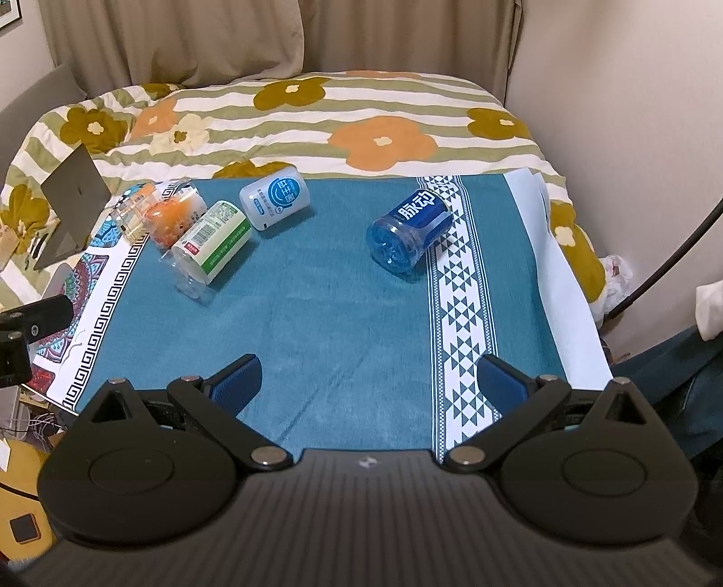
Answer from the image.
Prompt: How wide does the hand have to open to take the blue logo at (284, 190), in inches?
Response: 1.5 in

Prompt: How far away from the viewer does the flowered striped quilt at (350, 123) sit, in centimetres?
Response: 91.0 cm

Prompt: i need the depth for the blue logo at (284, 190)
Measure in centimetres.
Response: 38.5 cm

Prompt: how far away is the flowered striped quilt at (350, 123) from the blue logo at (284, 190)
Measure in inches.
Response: 25.0 in

